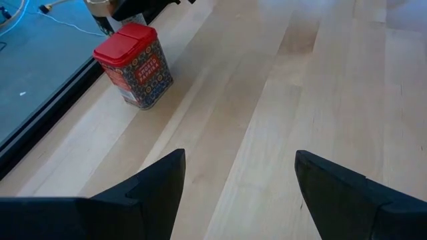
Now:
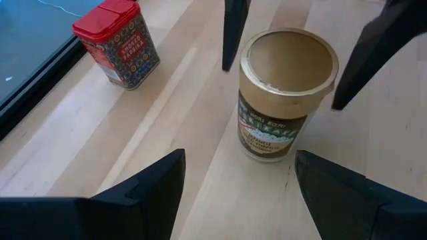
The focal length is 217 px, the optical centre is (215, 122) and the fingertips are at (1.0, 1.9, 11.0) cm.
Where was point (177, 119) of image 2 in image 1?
[192, 137]
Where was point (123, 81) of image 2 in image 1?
[139, 101]
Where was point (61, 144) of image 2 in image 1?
[78, 163]
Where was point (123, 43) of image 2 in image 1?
[140, 66]
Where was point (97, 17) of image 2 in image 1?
[116, 42]
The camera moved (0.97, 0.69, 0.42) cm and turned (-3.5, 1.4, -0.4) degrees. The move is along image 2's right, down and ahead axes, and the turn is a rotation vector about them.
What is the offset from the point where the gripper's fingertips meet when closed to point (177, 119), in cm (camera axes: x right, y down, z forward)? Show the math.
Match in image 1: (192, 137)
Lens distortion: small, but there's too little parallax to triangulate reliably
Estimated depth ≈ 24.8 cm
Right of the camera = (x − centre x) × depth / focal length = (177 − 215) × 24.8 / 217 = -4.3 cm
Down from the camera = (y − centre y) × depth / focal length = (119 − 122) × 24.8 / 217 = -0.3 cm
Offset = (right, down, depth) − fingertips = (-4.3, -0.3, 24.8) − (1.0, 1.9, 11.0) = (-5.3, -2.2, 13.8) cm
Between the fingers? no
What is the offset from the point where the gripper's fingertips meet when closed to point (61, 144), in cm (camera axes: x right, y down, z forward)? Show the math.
Match in image 1: (78, 163)
Lens distortion: small
Corrected for the turn = (78, 163) rotated by (3.5, -1.4, 0.4) degrees = (72, 149)
Shift in x = 72 − 61 = 11 px
Pixels from centre = 72 − 215 = -143 px
Depth = (focal length × move right − pixels from centre × move ahead) / shift = (217 × 0.97 − (-143) × 0.42) / 11 = (210.49 − (-60.06)) / 11 = 270.55 / 11 = 24.6 cm
Right of the camera ≈ -17.7 cm
Down from the camera ≈ 2.5 cm
Offset = (right, down, depth) − fingertips = (-17.7, 2.5, 24.6) − (1.0, 1.9, 11.0) = (-18.7, 0.6, 13.6) cm
Between the fingers? no
